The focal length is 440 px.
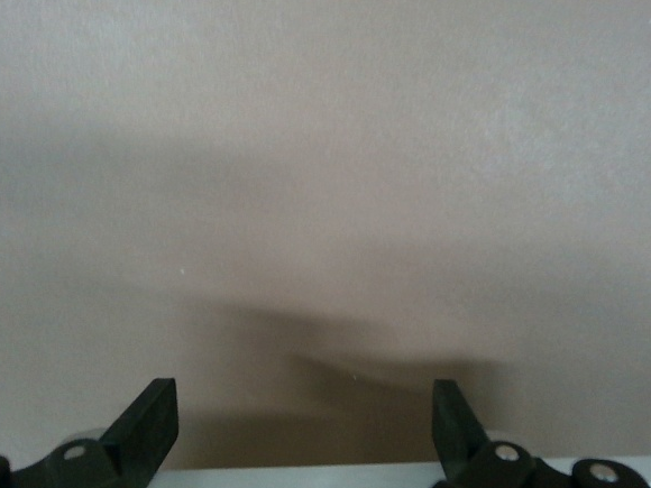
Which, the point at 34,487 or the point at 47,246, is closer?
the point at 34,487

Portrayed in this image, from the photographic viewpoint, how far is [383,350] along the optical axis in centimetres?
20.9

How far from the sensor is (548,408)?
213 mm

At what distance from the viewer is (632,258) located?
7.71 inches

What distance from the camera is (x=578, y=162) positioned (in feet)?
0.614

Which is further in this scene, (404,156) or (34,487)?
(404,156)

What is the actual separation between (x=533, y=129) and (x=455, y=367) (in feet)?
0.378

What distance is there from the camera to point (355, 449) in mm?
221

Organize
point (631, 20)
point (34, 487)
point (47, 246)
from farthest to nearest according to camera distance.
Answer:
point (47, 246) > point (631, 20) > point (34, 487)

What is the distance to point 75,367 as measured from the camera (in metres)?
0.215

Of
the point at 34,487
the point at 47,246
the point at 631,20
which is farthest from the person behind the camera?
the point at 47,246

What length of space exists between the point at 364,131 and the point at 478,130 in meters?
0.049

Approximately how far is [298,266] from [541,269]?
0.112m

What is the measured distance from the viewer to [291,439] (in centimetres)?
22.1

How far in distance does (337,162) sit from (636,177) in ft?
0.434

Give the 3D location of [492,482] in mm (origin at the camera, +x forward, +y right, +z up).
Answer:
(93, 36, -52)

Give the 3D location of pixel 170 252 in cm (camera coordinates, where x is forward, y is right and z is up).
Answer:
(20.1, -7.2, -0.4)

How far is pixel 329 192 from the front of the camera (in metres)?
0.193

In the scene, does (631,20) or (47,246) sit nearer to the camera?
(631,20)

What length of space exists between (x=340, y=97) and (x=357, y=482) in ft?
0.480

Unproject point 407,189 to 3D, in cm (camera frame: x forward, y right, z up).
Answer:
(19.2, 3.6, 2.4)

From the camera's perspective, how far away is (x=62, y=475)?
97 millimetres

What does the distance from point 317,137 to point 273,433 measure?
0.147 m
